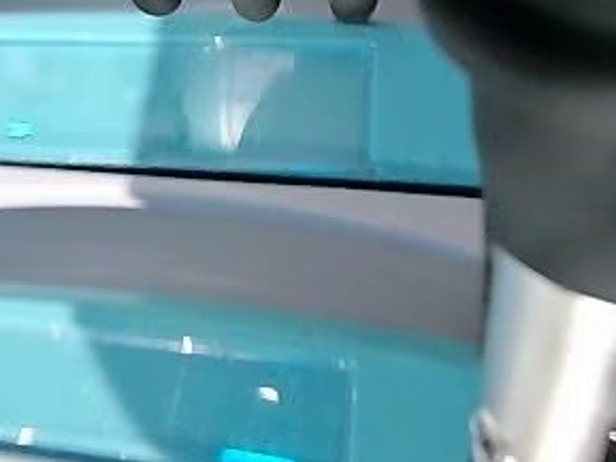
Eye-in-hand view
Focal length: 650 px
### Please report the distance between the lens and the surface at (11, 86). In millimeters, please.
139 millimeters or so.

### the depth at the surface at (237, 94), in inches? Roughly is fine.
Roughly 5 inches.

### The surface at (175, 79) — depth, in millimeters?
Roughly 134 millimeters.

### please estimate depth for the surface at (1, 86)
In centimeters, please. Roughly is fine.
About 14 centimeters.

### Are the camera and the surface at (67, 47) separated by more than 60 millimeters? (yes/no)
yes

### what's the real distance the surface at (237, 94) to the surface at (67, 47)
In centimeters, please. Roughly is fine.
Looks like 4 centimeters.

